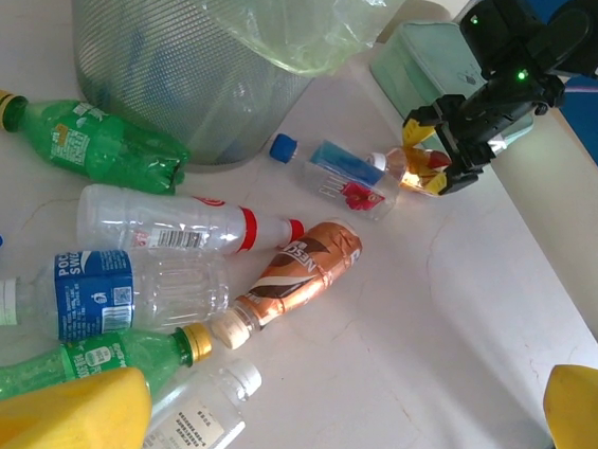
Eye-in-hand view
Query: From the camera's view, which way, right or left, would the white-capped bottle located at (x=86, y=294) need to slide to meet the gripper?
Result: right
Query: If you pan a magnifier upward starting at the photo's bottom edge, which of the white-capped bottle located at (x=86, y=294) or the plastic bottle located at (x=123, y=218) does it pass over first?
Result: the white-capped bottle
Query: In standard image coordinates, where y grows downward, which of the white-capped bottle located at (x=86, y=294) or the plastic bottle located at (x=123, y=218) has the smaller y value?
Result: the plastic bottle
